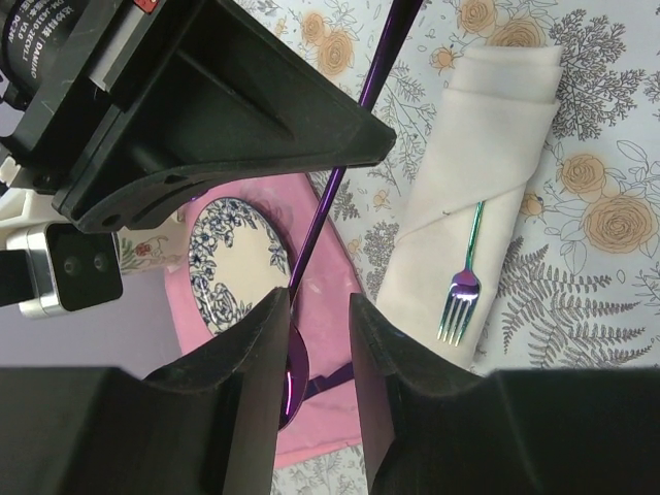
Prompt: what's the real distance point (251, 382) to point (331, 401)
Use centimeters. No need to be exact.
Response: 42

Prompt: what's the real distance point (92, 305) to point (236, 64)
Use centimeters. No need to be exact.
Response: 13

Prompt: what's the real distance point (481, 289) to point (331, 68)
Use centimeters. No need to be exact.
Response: 26

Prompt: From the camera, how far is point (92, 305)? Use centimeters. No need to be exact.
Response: 19

